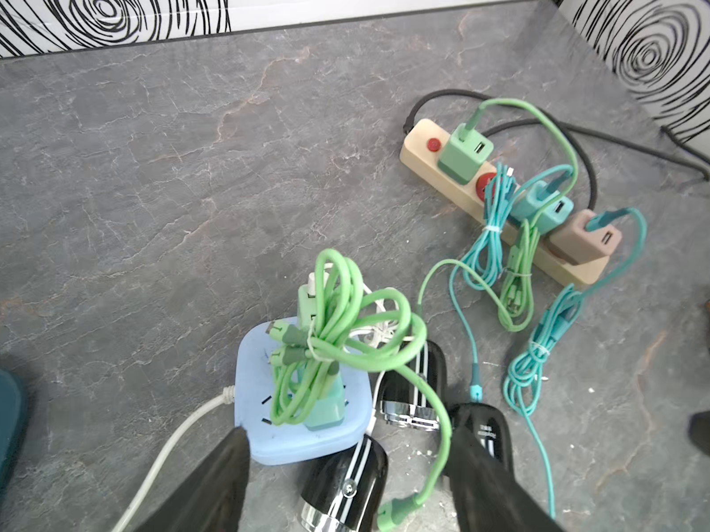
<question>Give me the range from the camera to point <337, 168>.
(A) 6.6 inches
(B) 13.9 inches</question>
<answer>B</answer>
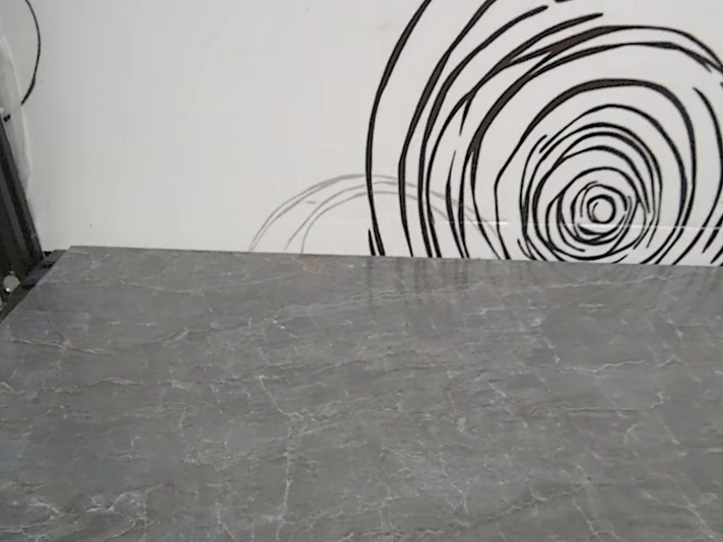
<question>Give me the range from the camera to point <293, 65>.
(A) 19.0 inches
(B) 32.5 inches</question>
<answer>A</answer>
